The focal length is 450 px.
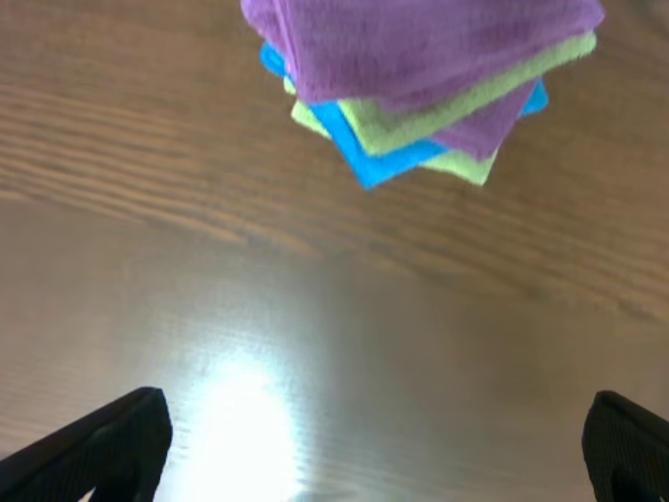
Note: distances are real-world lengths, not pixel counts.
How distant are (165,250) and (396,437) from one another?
232 millimetres

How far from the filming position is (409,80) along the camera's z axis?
22.6 centimetres

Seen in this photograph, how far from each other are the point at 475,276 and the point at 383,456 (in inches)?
6.39

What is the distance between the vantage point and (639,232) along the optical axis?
0.345 meters

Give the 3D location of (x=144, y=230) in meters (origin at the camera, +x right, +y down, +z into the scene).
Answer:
(-0.142, -0.015, 0.352)

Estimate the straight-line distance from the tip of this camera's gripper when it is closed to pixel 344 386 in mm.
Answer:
273

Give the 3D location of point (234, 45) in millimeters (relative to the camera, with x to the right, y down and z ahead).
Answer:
(-73, -152, 341)

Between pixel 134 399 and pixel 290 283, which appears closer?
pixel 134 399

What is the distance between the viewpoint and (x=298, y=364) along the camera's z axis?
14.05 inches

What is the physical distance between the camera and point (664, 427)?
7.0 cm

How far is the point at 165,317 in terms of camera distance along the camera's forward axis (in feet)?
1.168

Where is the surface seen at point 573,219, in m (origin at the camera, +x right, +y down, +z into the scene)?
(0.191, -0.025, 0.346)

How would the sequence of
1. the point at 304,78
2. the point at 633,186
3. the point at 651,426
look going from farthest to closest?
the point at 633,186 → the point at 304,78 → the point at 651,426

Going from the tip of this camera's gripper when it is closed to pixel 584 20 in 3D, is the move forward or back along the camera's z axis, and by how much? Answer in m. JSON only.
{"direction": "forward", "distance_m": 0.128}

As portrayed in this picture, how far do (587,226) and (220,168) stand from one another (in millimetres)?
290

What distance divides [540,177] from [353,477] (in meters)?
0.282

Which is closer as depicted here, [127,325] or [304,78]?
[304,78]

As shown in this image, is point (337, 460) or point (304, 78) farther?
point (337, 460)

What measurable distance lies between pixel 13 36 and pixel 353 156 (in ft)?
0.865

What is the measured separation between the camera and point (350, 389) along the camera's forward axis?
1.173 feet

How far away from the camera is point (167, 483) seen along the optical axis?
36.5 cm

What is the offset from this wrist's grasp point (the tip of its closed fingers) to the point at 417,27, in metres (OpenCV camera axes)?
(0.034, -0.145, 0.126)

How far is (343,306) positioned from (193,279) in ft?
0.381

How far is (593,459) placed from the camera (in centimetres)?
8.7

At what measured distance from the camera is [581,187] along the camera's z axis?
0.344 m

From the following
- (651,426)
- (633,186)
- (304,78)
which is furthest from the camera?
(633,186)

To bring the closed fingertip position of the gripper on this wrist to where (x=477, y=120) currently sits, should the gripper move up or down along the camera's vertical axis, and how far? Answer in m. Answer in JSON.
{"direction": "up", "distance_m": 0.113}
